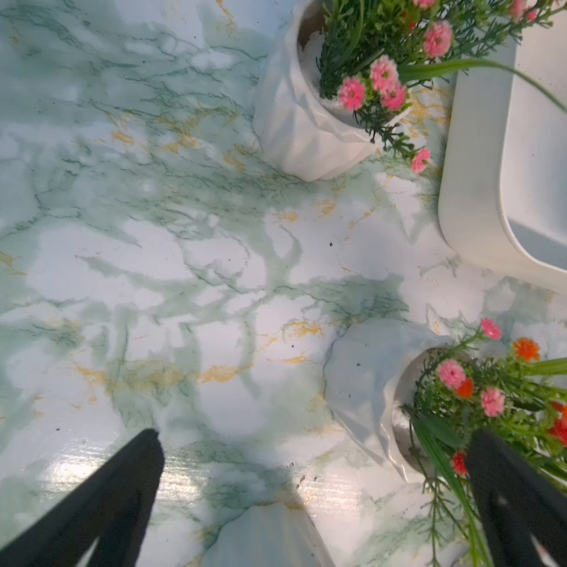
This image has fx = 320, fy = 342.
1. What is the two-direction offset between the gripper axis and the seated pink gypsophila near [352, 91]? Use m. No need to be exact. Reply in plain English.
The sideways and vertical offset from the gripper's axis to the seated pink gypsophila near [352, 91] is 0.02 meters right and 0.09 meters up.
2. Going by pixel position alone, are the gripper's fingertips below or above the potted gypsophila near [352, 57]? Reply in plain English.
The gripper's fingertips appear below the potted gypsophila near [352, 57] in the camera image.
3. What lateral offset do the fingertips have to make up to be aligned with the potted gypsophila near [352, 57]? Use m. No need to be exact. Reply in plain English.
Roughly 0.02 meters right.
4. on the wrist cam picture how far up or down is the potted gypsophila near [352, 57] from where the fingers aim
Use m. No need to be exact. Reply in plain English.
Estimate: 0.10 meters up.
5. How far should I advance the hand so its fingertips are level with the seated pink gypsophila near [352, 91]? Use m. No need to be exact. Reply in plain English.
Around 0.07 meters forward.
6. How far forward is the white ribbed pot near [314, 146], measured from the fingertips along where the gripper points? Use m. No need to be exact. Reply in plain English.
0.14 meters along the approach axis.
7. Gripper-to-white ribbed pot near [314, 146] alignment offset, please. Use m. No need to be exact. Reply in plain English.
0.00 meters right and 0.06 meters up in the gripper frame.
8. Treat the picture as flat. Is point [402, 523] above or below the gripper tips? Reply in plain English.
In the picture, point [402, 523] is below the gripper tips.
